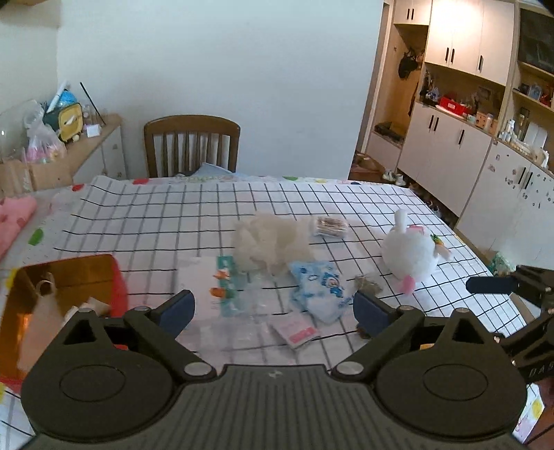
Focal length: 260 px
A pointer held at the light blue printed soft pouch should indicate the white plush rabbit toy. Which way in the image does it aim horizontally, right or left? right
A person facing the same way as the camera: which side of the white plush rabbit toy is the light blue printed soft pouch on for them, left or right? left
